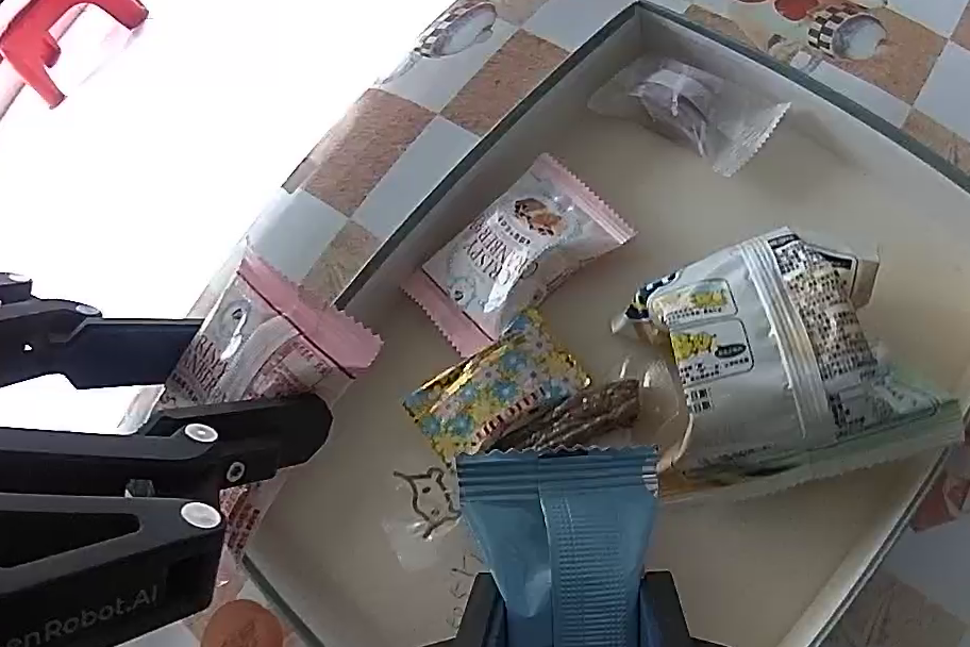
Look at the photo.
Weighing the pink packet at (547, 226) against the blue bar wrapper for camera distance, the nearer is the blue bar wrapper.
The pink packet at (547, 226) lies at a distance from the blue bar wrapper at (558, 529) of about 0.156 m.
